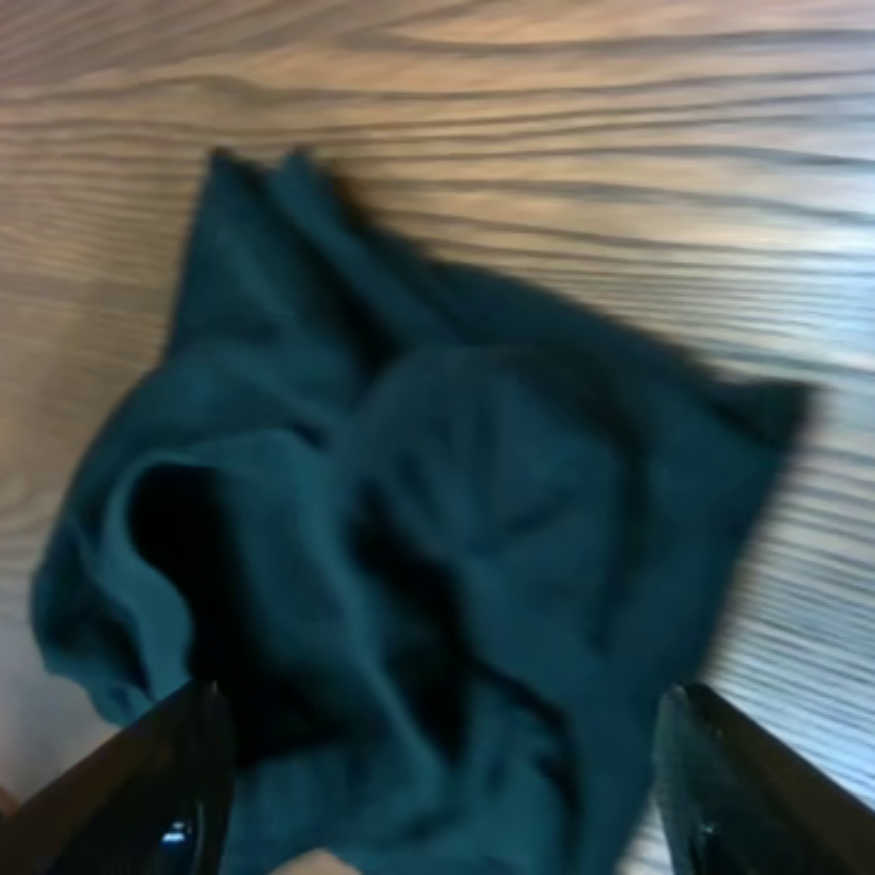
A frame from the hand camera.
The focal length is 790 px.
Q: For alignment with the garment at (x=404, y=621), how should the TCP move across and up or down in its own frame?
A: 1.0 cm left / 4.7 cm down.
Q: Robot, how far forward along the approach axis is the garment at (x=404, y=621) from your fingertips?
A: 8.1 cm.
